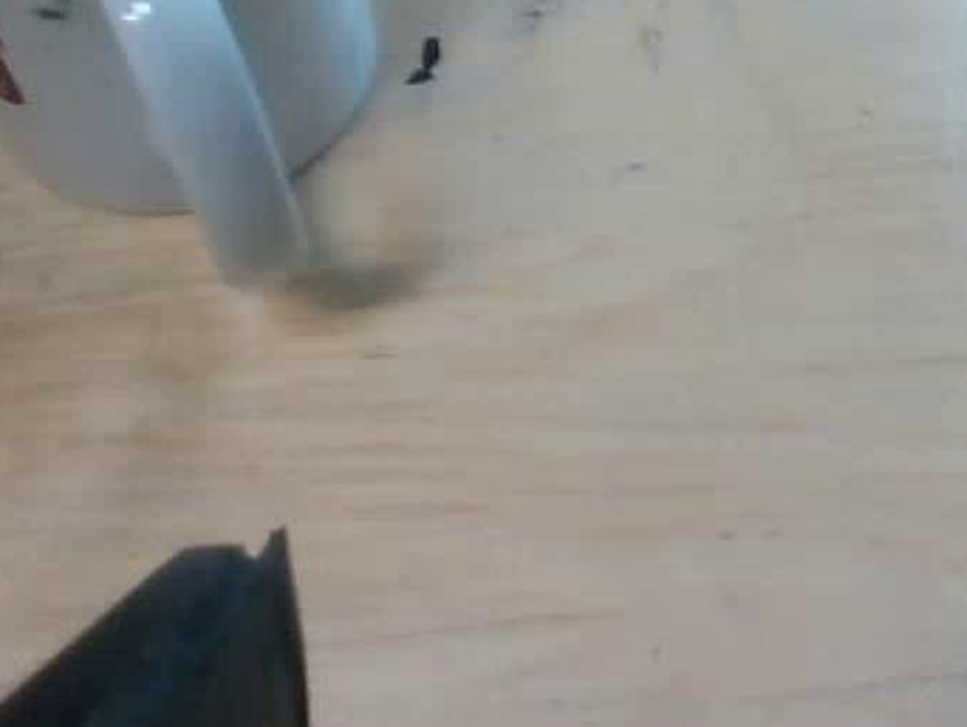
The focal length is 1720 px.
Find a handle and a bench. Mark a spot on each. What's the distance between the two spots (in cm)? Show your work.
Handle: pixel (190, 97), depth ~ 27.1 cm
Bench: pixel (841, 281), depth ~ 33.0 cm
Gap in the image plane ~ 11.1 cm
Depth gap = 33.0 - 27.1 = 5.9 cm
Straight-line distance = sqrt(gap in the image plane**2 + depth gap**2) = sqrt(11.1**2 + 5.9**2) = 12.6 cm
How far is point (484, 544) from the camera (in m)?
0.301
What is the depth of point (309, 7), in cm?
33.0
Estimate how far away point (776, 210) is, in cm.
34.1
